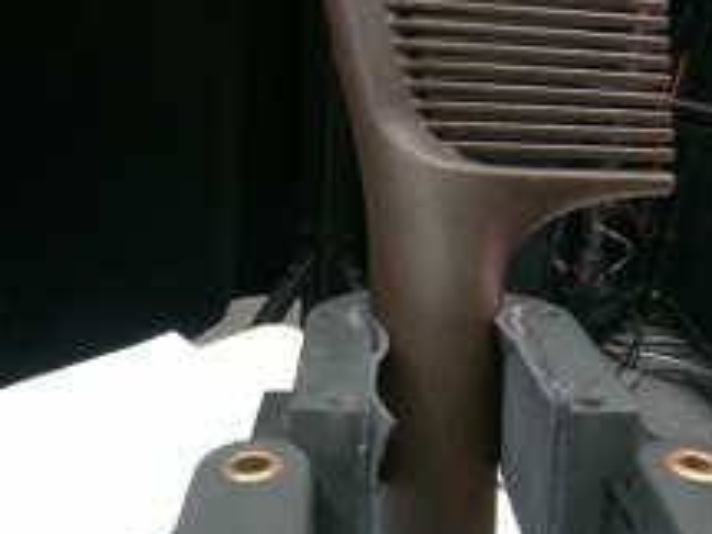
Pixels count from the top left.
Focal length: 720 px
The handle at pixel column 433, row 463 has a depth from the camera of nine centimetres.
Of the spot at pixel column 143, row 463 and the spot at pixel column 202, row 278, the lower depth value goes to the spot at pixel column 143, row 463.
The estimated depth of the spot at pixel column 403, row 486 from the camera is nine centimetres.
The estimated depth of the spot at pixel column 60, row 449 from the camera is forty centimetres.
